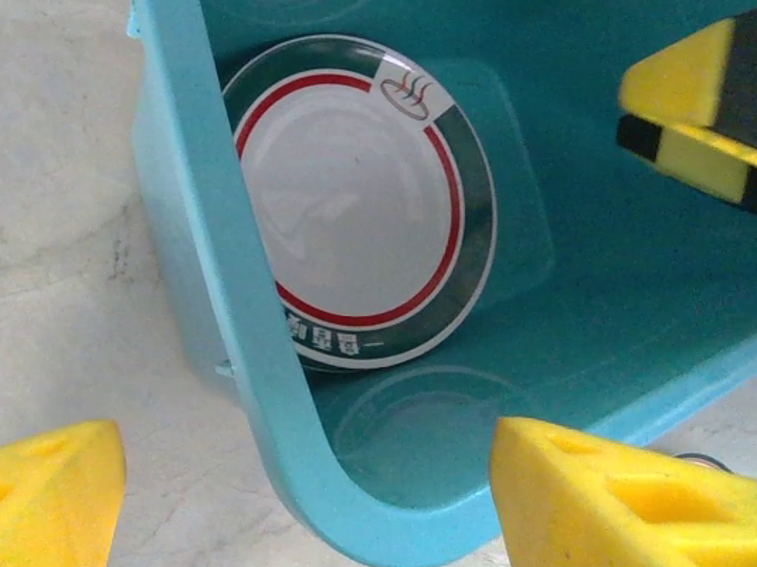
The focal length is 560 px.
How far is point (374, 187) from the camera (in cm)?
32.4
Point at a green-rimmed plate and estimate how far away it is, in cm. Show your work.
Position in the image: (365, 166)
Edge pixels: (325, 36), (420, 353)
Span in the image = sqrt((420 - 325)**2 + (353 - 36)**2) = 331 px
Real span ~ 18.2 cm
Distance = focal length * real span / span in the image = 560 * 18.2 / 331 = 30.8 cm
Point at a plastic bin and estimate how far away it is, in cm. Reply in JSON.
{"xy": [617, 318], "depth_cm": 28.4}
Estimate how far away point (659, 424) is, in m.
0.179
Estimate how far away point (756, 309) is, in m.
0.240
